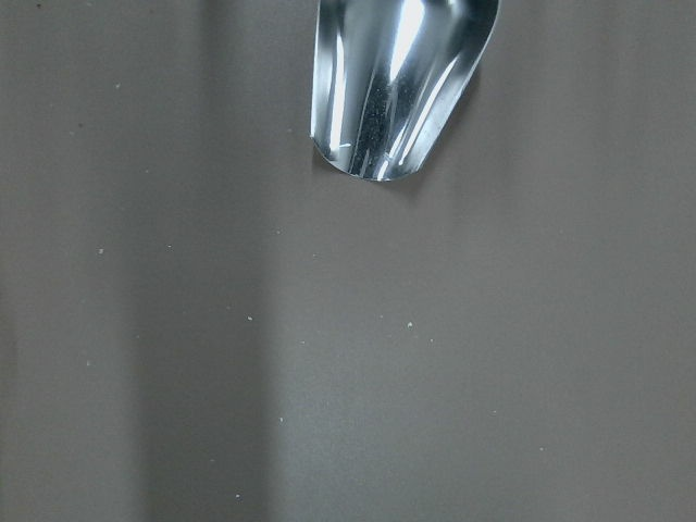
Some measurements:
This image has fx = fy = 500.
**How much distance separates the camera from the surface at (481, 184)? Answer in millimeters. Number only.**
318

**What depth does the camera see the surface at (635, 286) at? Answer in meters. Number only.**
0.323

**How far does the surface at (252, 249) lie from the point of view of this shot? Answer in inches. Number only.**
12.6

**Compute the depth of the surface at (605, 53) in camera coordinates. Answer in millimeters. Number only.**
312

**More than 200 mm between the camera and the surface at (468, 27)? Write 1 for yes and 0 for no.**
1

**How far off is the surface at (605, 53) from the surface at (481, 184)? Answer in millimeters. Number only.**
111

